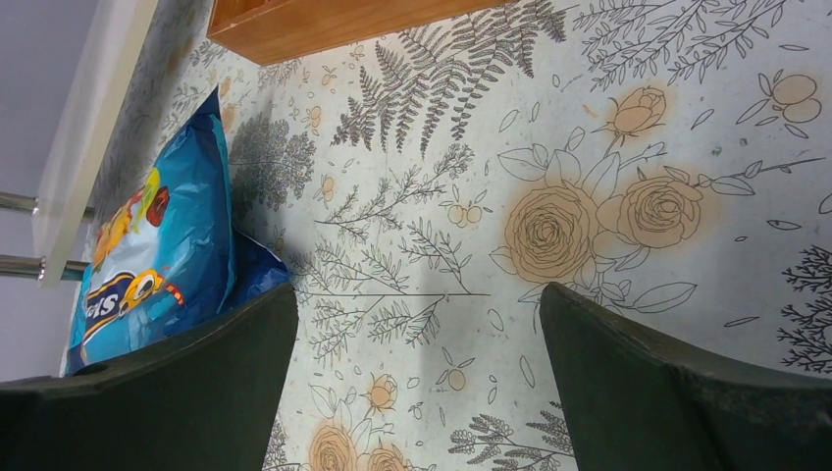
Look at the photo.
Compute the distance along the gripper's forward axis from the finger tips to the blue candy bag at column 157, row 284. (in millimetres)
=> 65 millimetres
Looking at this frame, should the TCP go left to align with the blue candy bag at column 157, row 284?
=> Yes
